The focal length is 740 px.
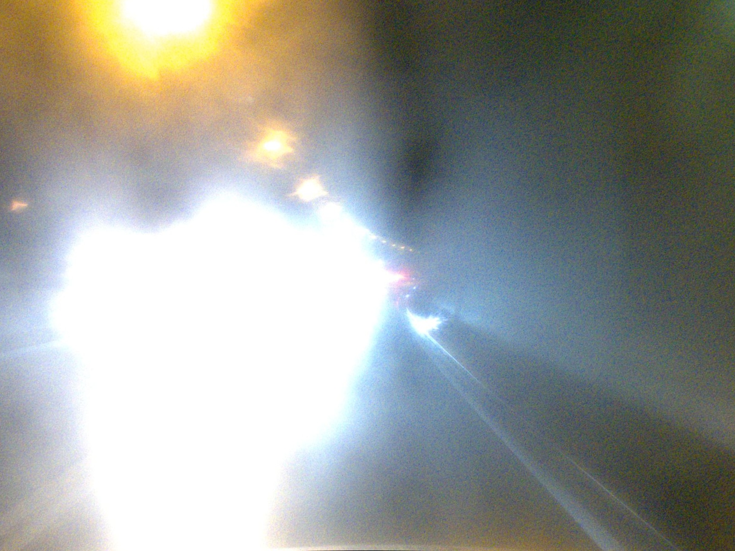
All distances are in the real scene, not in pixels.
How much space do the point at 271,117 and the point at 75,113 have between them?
14.3ft

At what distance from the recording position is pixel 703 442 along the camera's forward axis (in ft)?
20.7

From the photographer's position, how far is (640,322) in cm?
837

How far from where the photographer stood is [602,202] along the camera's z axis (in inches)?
390

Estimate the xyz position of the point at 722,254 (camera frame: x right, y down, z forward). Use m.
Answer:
(3.18, -0.18, 6.66)

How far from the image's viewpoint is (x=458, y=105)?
52.9ft

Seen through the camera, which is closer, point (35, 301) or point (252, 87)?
point (252, 87)

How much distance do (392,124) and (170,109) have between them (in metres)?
5.30

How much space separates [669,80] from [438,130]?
38.6 ft

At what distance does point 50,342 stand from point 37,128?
15.0 feet

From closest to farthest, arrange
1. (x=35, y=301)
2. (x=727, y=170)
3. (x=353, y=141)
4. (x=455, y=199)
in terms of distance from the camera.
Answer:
(x=727, y=170) < (x=35, y=301) < (x=353, y=141) < (x=455, y=199)

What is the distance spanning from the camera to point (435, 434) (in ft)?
24.2

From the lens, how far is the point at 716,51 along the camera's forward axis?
21.2 ft

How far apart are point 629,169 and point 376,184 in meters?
22.6

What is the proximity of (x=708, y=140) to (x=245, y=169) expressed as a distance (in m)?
20.8

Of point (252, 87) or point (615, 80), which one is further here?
point (252, 87)

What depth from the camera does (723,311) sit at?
6.66m

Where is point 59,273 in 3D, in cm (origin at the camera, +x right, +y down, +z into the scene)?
(-752, -4, 1809)

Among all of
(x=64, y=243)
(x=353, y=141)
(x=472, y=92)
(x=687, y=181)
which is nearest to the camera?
(x=687, y=181)

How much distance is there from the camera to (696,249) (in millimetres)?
7088

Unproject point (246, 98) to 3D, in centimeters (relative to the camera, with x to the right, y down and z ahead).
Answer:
(-245, -345, 1507)

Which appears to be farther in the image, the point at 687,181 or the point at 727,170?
the point at 687,181

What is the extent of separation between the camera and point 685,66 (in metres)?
7.04
